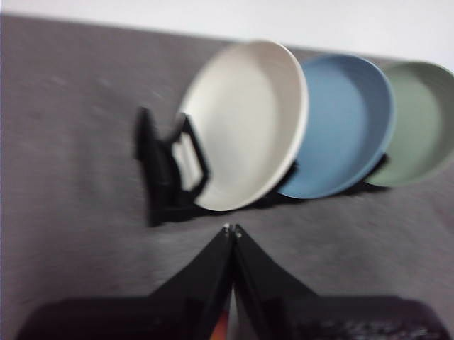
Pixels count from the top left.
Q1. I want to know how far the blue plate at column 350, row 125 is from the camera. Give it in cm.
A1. 41.5

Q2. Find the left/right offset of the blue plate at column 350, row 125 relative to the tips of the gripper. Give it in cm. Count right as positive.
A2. 15.1

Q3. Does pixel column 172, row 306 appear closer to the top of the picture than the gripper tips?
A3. no

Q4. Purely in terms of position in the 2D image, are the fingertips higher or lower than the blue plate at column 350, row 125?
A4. lower

